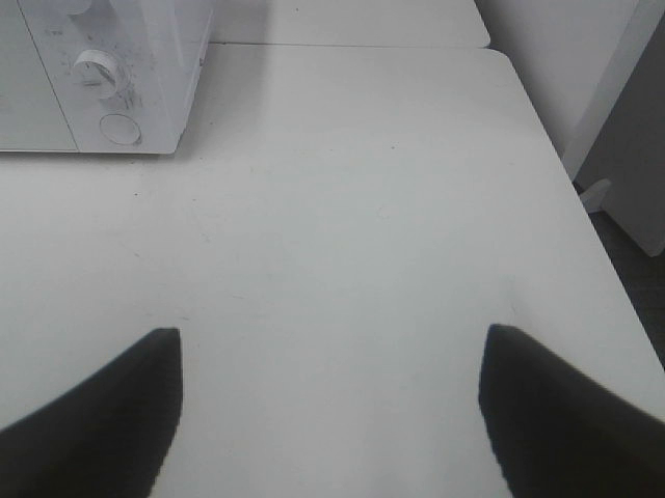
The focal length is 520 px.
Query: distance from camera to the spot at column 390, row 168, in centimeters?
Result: ~53.9cm.
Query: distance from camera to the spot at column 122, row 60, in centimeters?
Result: ~43.6cm.
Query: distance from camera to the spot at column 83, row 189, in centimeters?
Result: ~50.0cm.
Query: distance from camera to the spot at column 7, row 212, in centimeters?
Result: ~47.8cm.
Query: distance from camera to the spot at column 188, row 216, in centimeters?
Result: ~48.2cm.
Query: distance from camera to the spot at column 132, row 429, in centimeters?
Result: ~9.2cm.
